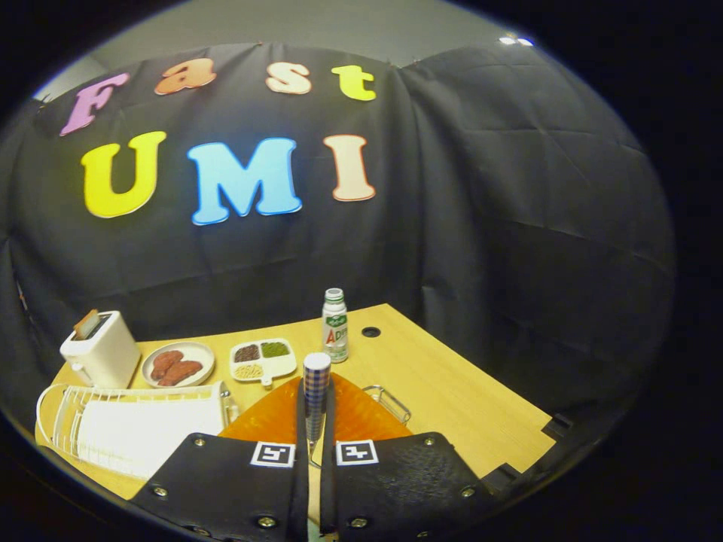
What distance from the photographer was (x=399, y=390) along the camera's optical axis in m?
0.439

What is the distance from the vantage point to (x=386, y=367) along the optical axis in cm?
51.5

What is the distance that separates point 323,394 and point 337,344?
16.34 inches

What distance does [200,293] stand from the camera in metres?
0.659

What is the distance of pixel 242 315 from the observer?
74.4cm

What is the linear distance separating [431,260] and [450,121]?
0.712m

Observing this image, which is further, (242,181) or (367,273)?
(367,273)

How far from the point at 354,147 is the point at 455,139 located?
42.7cm

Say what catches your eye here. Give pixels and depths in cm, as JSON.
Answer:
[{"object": "orange plate", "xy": [275, 418], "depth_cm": 8.5}]

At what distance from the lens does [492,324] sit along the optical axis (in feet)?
2.706

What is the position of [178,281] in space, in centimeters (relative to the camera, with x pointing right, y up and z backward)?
(-56.5, -3.4, -61.3)

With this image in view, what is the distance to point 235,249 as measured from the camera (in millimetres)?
704

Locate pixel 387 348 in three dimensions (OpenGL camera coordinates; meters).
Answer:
(0.071, -0.221, -0.594)

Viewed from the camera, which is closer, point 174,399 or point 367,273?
point 174,399

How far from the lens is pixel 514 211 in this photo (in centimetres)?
70.6

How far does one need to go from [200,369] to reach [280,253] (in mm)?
491

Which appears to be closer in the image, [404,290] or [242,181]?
[242,181]

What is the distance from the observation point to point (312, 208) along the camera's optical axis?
822 mm
